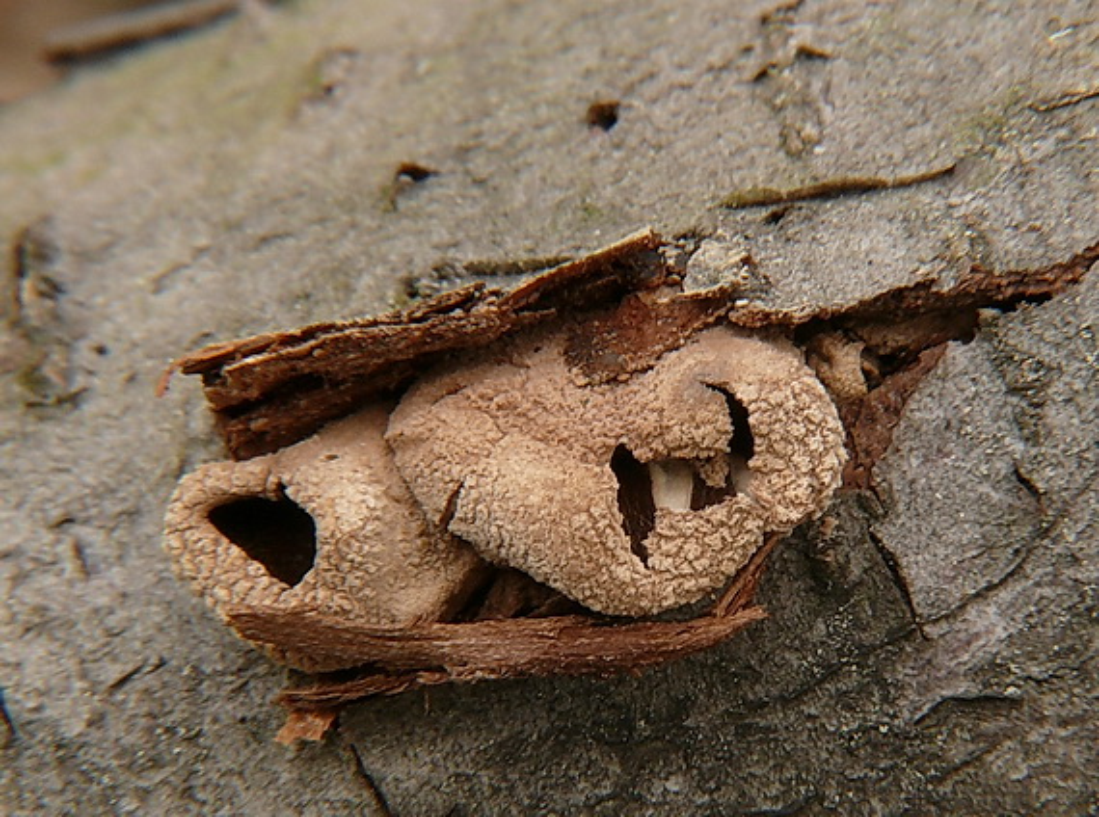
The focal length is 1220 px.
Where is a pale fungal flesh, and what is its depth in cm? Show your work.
Pixel: (519, 484)
Edges: (172, 548), (843, 432)
Apparent size = √((843 − 172)² + (548 − 432)²) = 681 px
Actual size ≈ 2.0 cm
Distance = focal length × actual size ÷ apparent size = 1220 × 2.0 ÷ 681 = 3.6 cm
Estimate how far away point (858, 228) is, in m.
0.038
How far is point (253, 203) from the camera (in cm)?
4.7
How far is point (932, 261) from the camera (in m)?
0.036
